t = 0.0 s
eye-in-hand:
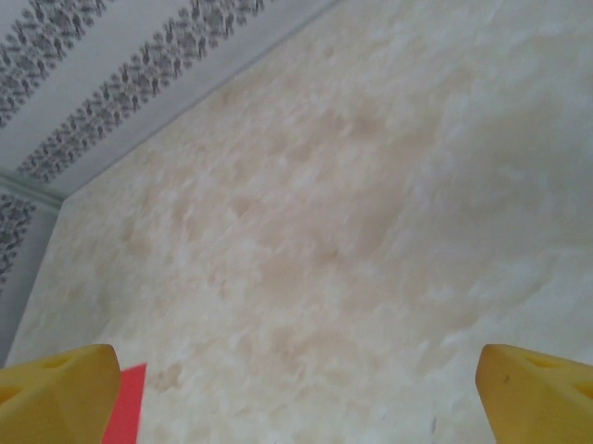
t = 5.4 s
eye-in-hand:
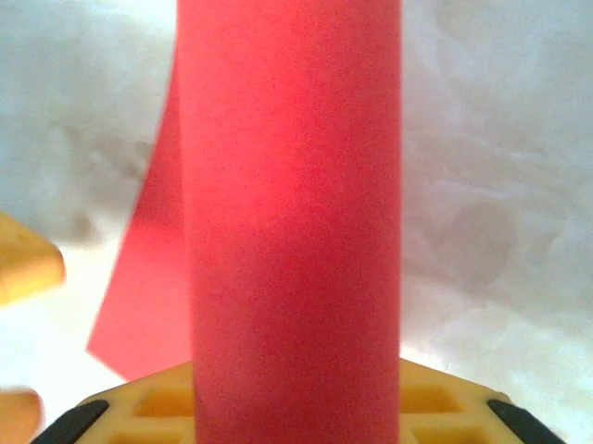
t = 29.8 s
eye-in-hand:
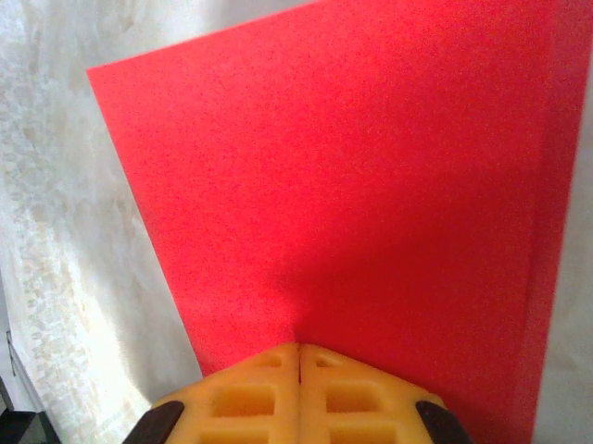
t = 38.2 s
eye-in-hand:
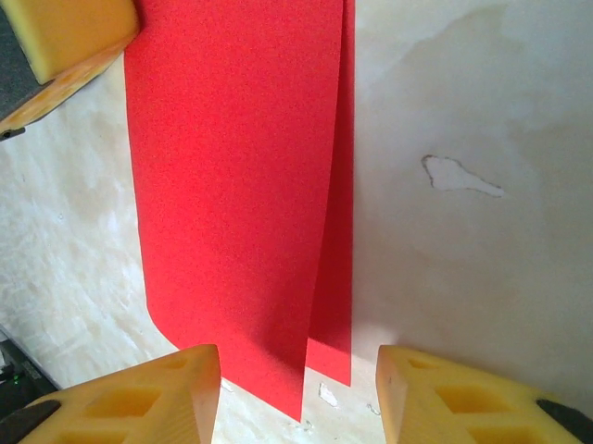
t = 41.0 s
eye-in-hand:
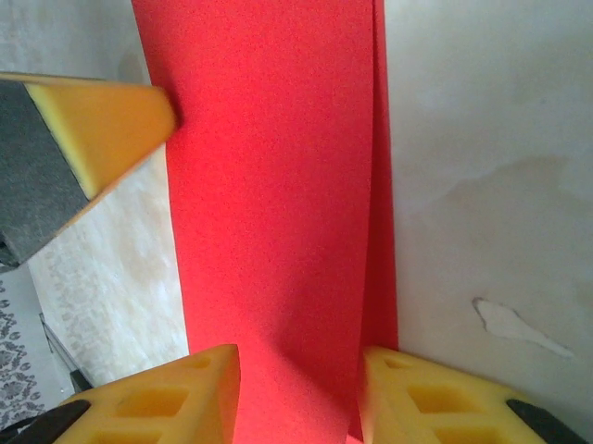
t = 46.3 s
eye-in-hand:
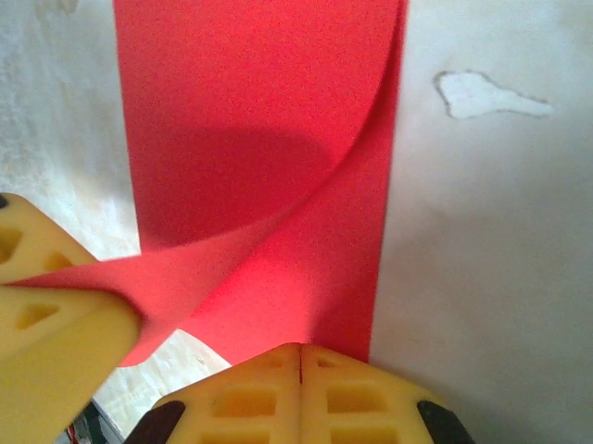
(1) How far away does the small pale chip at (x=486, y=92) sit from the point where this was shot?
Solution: Roughly 53 mm from the viewpoint.
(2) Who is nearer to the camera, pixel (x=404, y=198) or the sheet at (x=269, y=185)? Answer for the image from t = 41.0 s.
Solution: It looks like pixel (x=404, y=198) is nearer.
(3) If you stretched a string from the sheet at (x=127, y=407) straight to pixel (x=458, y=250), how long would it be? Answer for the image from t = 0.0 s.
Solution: Around 383 mm, point to point.
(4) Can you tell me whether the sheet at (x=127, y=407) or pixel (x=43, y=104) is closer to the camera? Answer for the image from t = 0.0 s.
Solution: Closer: the sheet at (x=127, y=407)
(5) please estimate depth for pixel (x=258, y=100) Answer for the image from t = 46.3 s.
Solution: Roughly 86 mm from the viewpoint.
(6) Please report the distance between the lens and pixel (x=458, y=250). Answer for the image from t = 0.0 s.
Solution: It's 249 mm away.
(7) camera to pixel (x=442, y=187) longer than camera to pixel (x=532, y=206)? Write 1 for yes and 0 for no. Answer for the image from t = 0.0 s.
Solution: 1
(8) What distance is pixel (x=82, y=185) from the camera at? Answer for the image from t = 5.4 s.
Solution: Maybe 154 mm.
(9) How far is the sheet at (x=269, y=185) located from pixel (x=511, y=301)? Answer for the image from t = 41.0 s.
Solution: approx 65 mm
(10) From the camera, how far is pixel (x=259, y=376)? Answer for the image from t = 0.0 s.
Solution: Maybe 310 mm.
